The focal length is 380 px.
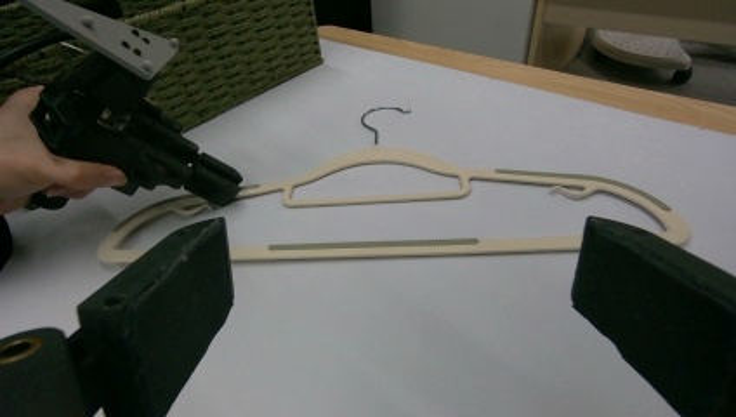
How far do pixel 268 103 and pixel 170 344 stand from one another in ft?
1.389

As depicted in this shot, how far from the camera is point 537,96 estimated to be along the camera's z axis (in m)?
0.393

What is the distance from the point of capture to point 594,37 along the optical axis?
1.682 m

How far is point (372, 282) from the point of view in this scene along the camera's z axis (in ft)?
0.807

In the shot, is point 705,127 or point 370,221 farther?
point 705,127

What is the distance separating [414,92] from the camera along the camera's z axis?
0.431 m

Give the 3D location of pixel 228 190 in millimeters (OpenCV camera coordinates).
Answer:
(-114, -15, 308)

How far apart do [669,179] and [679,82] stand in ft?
5.435

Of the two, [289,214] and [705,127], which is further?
[705,127]

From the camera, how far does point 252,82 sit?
0.455 m

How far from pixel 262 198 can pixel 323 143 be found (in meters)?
0.090

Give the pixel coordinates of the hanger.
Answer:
(374, 249)

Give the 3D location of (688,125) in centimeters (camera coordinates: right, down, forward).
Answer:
(28.2, -7.2, 32.9)

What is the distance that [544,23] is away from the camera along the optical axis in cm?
133.8

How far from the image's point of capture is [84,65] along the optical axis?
0.241m

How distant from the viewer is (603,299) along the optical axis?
0.277ft

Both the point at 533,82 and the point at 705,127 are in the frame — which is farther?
the point at 533,82

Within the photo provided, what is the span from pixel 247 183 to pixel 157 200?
8.2 centimetres
